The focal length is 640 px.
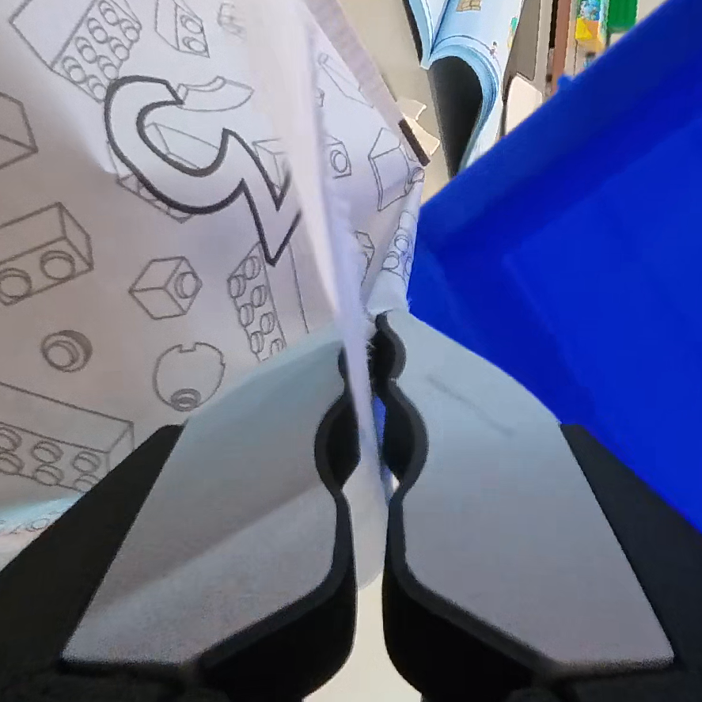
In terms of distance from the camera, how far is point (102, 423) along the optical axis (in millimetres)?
132

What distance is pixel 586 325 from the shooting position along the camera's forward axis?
20.7 centimetres

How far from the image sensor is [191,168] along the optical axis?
12.7cm

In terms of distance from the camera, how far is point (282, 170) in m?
0.137

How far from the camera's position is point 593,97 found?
17.5 centimetres

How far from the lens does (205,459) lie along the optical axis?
9.0cm

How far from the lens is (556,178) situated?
0.195 m

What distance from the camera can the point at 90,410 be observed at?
130 mm

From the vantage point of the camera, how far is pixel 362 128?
6.47 inches
